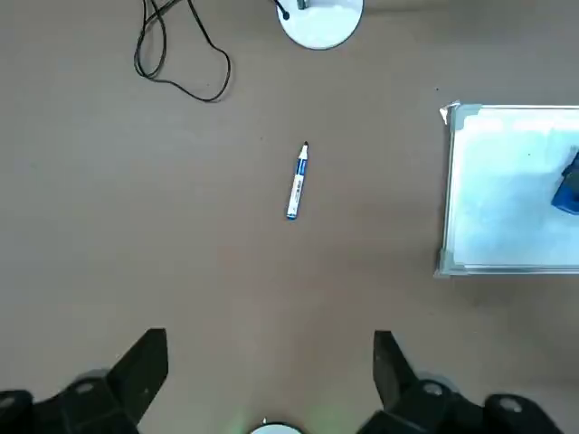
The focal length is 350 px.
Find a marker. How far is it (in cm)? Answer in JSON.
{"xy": [302, 160], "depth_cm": 60.4}
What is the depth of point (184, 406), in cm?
69.5
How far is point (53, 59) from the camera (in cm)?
59.2
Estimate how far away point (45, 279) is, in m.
0.66
